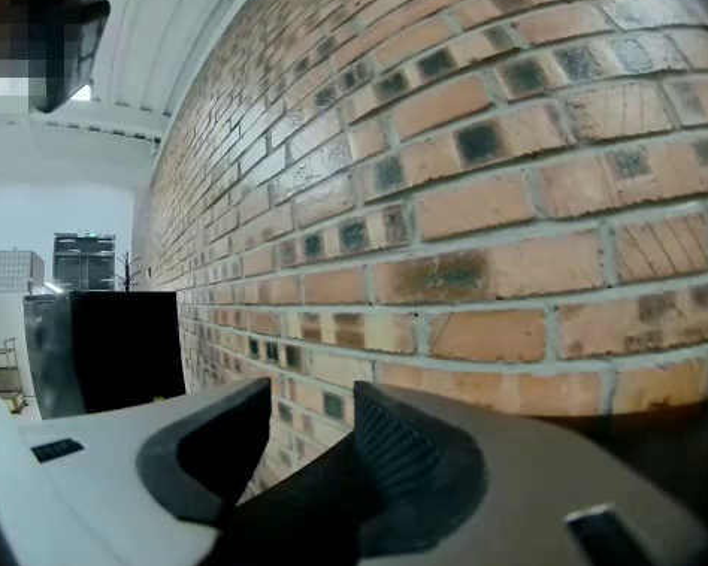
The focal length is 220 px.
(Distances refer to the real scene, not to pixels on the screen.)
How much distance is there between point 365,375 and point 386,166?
0.873 feet

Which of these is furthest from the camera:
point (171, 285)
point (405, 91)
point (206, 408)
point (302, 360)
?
point (171, 285)

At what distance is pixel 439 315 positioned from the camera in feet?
0.776

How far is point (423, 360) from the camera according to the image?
0.811 feet

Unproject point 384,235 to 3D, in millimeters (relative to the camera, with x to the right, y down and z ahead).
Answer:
(37, -56, 267)

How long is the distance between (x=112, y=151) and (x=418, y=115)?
9.473ft

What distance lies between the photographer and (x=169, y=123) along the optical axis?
1180 mm

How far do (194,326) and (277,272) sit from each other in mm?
586

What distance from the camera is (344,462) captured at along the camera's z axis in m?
0.150

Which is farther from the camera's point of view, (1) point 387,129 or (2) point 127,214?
(2) point 127,214

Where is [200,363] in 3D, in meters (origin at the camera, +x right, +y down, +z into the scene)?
(-0.555, 0.314, 0.691)

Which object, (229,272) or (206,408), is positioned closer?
(206,408)

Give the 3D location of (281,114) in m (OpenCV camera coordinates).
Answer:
(-0.132, -0.339, 0.364)

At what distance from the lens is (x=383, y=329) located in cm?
27.5

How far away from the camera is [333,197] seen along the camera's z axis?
30.6 centimetres

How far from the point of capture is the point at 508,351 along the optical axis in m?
0.199

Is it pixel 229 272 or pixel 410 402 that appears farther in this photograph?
pixel 229 272

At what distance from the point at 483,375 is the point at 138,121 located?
2761mm

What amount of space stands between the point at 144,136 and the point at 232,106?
225.4cm

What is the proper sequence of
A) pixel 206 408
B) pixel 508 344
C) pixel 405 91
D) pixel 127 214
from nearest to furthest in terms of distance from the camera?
pixel 206 408, pixel 508 344, pixel 405 91, pixel 127 214

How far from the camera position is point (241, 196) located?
0.459 m

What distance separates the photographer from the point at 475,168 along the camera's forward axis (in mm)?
204

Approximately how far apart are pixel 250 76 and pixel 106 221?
338.2 centimetres
